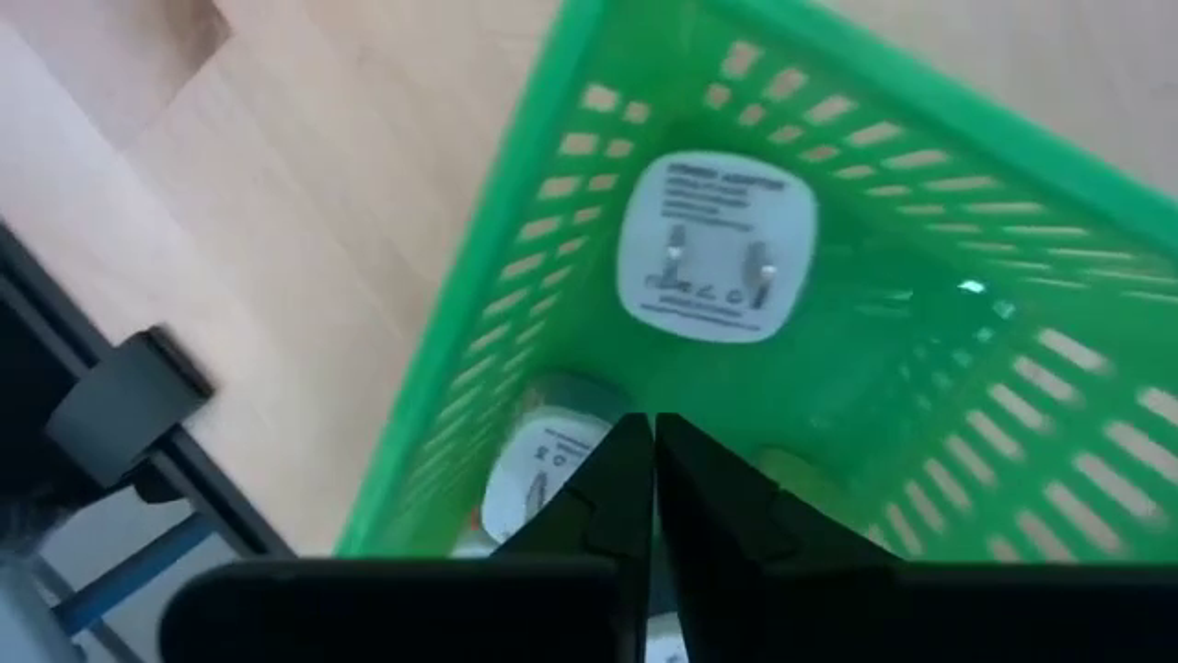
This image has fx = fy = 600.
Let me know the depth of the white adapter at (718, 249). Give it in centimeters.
Around 9.1 cm.
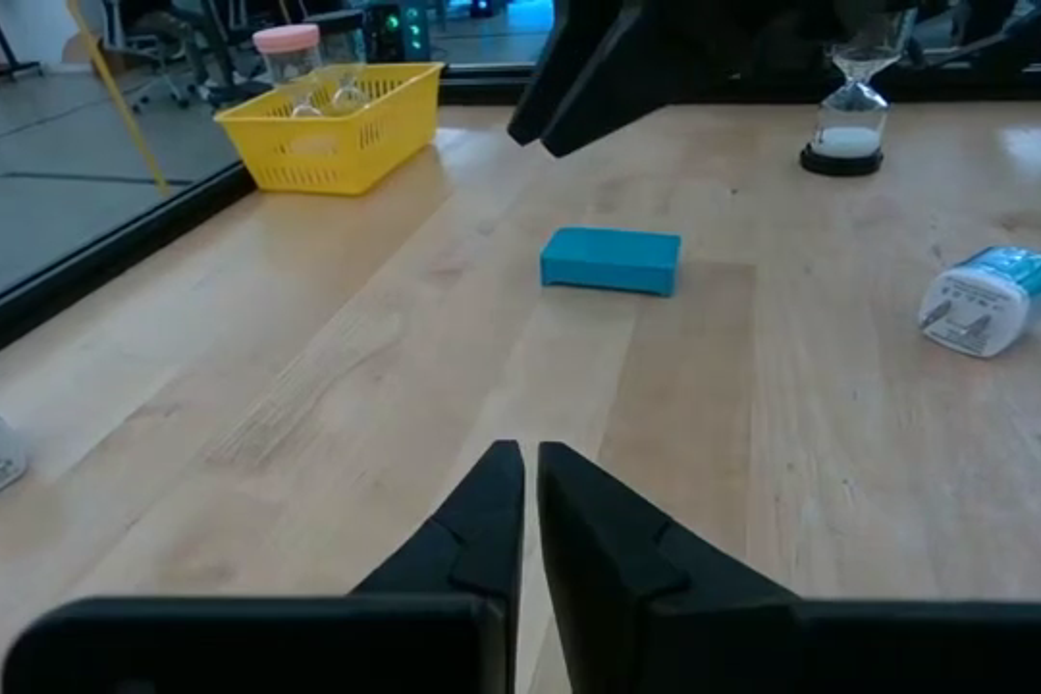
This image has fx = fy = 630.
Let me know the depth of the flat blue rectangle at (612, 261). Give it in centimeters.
Around 28.8 cm.
